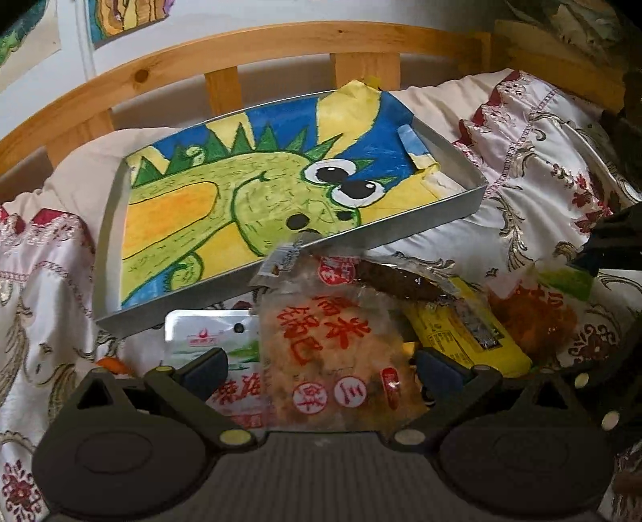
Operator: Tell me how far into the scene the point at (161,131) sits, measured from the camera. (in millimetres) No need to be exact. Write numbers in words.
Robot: Three hundred twenty-two millimetres.
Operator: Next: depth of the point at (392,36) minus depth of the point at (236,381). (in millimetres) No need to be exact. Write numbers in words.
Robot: One hundred ninety-six millimetres.
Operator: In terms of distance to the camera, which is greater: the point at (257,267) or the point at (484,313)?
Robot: The point at (257,267).
